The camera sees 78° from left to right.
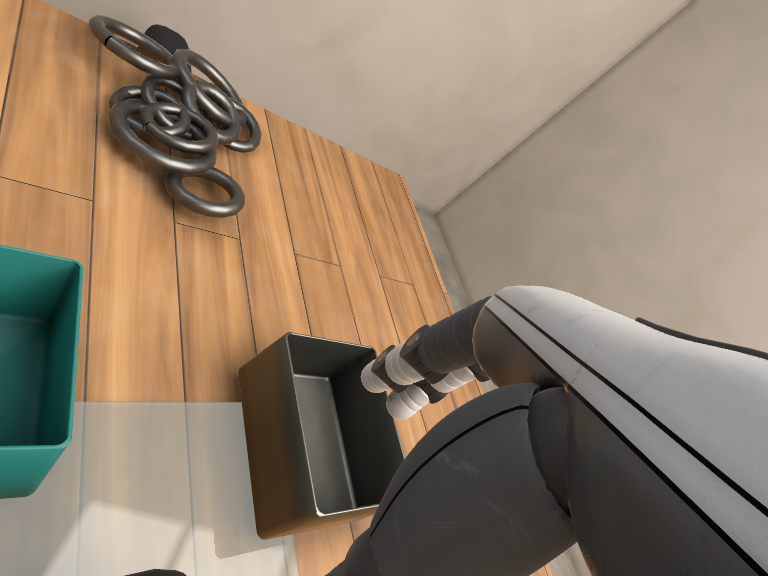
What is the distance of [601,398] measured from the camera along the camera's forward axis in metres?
0.071

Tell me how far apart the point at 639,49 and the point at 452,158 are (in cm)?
103.9

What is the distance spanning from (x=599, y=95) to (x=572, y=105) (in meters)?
0.141

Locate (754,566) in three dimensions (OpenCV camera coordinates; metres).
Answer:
(0.036, 0.027, 0.047)

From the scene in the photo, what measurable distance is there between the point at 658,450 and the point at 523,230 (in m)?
2.699

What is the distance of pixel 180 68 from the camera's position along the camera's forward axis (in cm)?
68.7

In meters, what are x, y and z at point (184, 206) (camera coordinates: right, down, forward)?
(-0.249, -0.102, 0.593)

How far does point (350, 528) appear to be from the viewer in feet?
1.764

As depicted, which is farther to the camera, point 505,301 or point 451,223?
point 451,223

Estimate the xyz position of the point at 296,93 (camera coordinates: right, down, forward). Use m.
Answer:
(-0.383, -0.852, 2.085)

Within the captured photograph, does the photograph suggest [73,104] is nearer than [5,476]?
No

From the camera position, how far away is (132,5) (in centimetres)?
162.5

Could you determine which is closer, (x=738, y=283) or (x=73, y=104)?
(x=73, y=104)

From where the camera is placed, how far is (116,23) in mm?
673

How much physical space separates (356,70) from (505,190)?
1145 mm

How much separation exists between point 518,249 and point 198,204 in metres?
2.268

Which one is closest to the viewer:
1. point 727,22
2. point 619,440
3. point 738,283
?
point 619,440

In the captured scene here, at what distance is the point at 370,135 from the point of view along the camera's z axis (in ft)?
7.881

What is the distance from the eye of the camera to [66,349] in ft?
1.195

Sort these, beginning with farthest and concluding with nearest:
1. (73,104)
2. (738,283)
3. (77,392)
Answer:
(738,283), (73,104), (77,392)

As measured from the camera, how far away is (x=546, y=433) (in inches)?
3.10

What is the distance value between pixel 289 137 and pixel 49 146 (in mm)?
419

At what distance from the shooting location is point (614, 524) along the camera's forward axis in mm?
61
